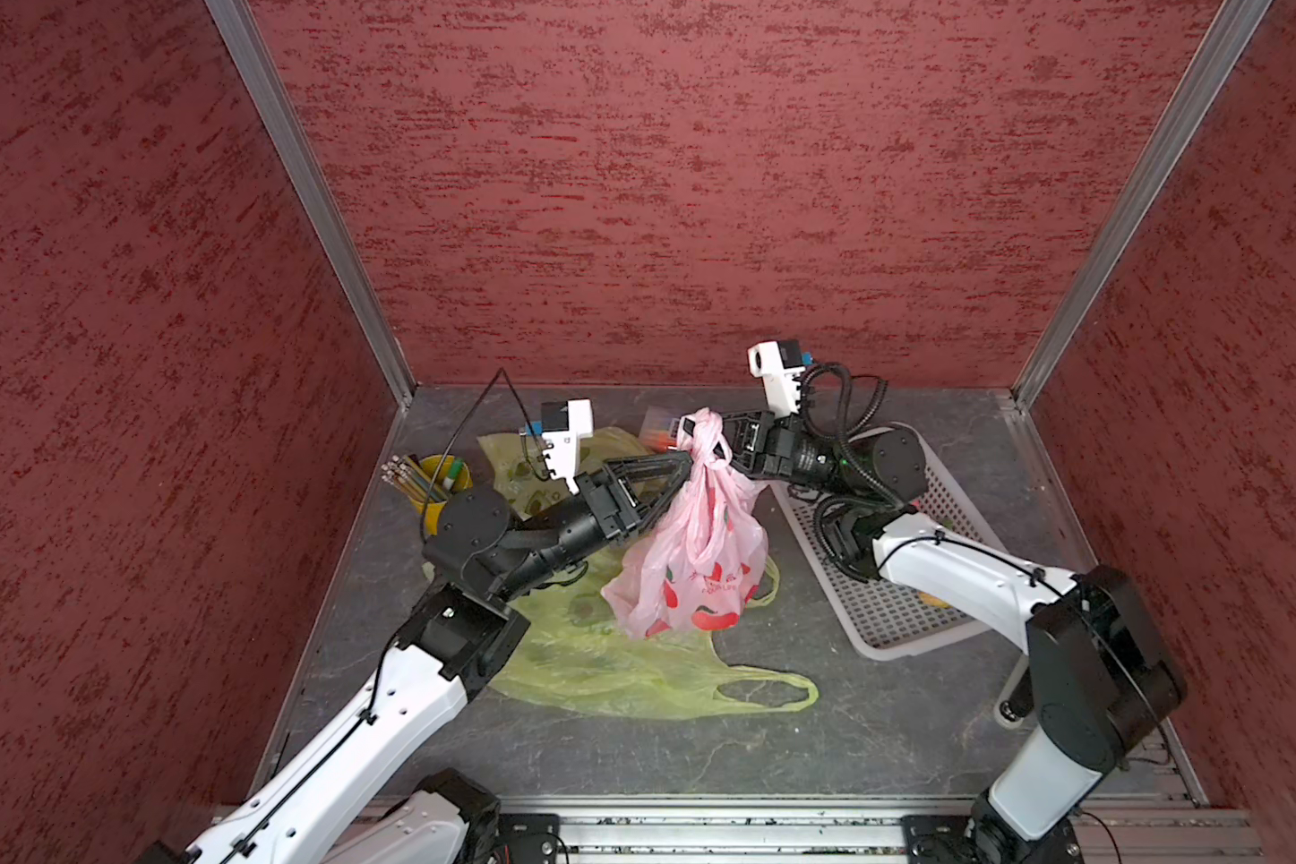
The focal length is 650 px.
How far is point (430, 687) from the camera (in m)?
0.489
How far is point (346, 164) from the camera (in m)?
0.933
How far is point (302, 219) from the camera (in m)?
0.951
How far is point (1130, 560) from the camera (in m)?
0.984
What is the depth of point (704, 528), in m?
0.666
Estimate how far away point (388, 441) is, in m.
1.215
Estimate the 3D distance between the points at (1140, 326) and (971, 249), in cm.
27.0
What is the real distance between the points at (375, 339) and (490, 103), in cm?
48.4
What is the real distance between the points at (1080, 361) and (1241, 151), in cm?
38.4
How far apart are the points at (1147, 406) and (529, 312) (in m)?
0.981
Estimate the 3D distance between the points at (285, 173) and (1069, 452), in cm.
132.3
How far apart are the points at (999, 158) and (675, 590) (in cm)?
75.9
